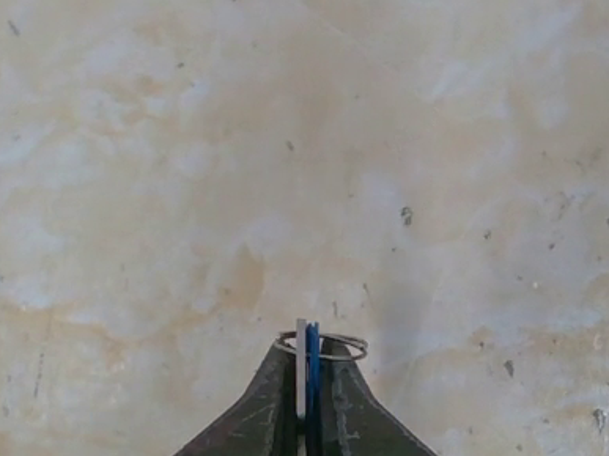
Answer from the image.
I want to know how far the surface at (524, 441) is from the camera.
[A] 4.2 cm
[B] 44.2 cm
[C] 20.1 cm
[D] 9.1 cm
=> C
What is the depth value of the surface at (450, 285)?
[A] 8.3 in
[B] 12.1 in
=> A
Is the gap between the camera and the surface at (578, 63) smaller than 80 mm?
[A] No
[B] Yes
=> A
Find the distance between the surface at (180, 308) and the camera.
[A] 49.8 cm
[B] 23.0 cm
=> B
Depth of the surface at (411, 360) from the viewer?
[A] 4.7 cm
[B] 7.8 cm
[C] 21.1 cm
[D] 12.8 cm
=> C
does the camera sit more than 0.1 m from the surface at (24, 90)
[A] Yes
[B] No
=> A
